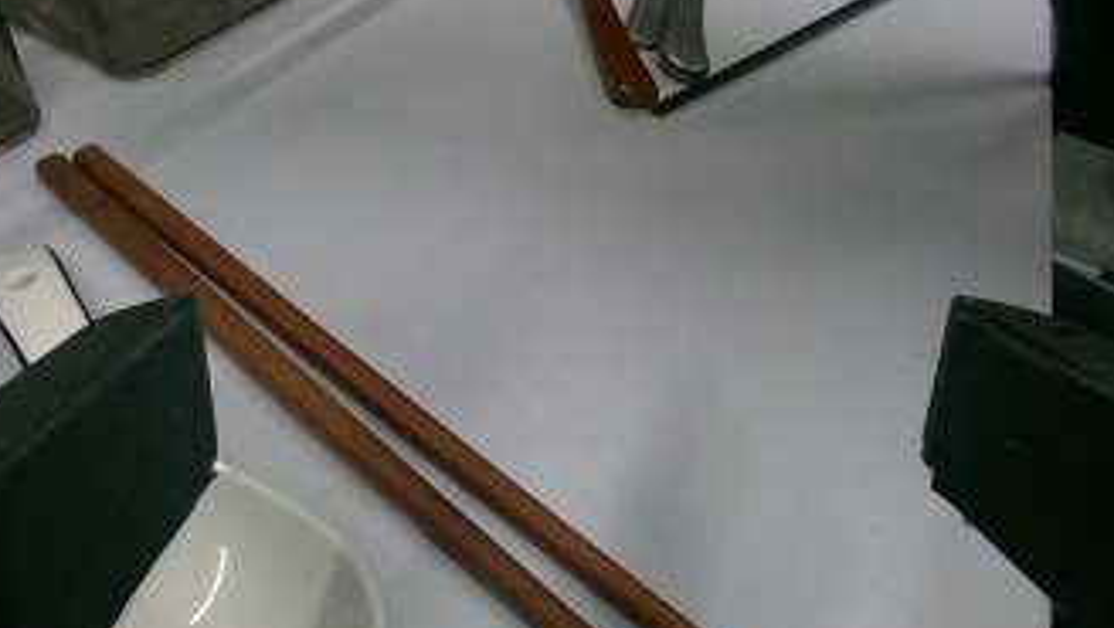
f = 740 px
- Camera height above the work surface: 14 cm
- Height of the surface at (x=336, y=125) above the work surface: 0 cm
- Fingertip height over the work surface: 5 cm
